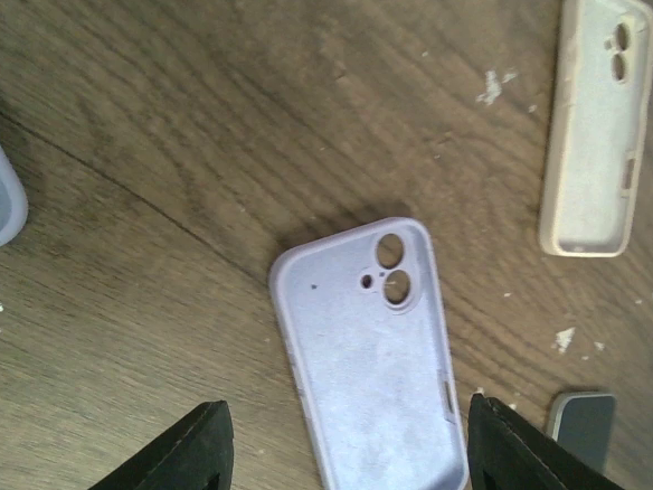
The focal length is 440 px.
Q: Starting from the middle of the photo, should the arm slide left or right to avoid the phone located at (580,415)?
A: left
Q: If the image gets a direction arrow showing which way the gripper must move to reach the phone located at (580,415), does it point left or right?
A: right
